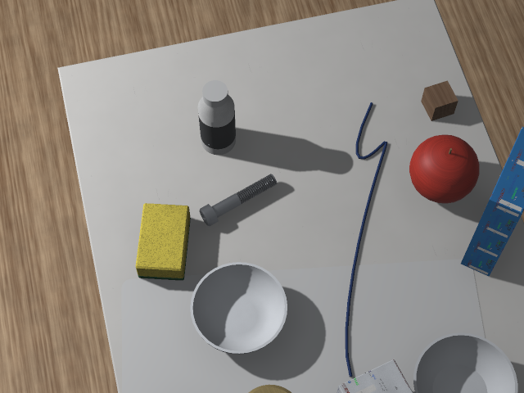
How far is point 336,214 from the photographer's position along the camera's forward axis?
125.4 centimetres

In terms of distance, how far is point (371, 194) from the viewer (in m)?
1.262

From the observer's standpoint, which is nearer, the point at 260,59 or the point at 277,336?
the point at 277,336

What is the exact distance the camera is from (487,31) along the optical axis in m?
2.355

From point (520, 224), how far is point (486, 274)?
83 mm

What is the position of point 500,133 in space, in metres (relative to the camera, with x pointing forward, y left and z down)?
(2.232, -0.524, -0.139)

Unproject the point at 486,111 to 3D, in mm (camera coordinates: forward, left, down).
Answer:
(2257, -498, -188)

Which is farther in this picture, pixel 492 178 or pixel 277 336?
pixel 492 178

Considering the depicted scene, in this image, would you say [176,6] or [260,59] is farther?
[176,6]

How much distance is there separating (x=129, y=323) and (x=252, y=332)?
0.144m

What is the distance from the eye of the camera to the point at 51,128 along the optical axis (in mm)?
2233

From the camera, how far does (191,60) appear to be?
1.357m

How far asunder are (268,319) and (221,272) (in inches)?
3.08

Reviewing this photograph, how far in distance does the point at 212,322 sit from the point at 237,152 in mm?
231

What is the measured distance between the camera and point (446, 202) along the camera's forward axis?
123.0 centimetres

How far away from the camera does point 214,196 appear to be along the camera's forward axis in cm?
126.5

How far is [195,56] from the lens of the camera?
53.54 inches
